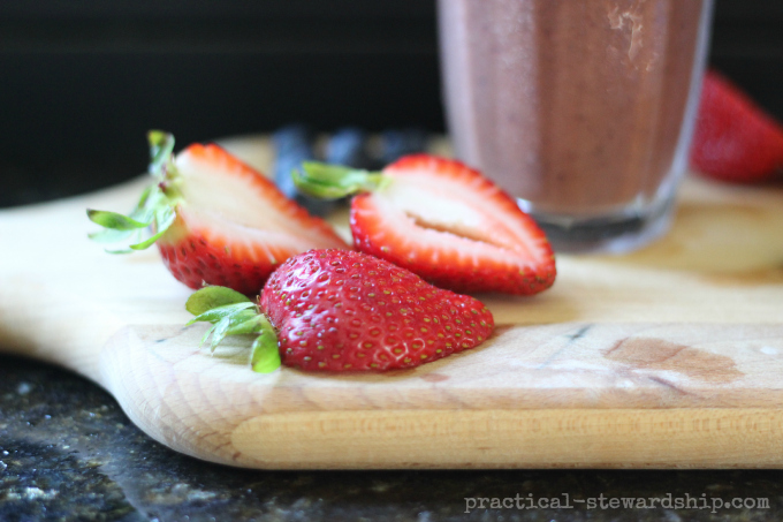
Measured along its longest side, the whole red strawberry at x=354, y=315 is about 4.8 centimeters.
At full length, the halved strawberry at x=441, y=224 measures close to 5.1 centimeters.
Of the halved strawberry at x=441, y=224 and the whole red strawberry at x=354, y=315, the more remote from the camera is the halved strawberry.
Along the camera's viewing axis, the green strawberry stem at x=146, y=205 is 21.4 centimeters out.
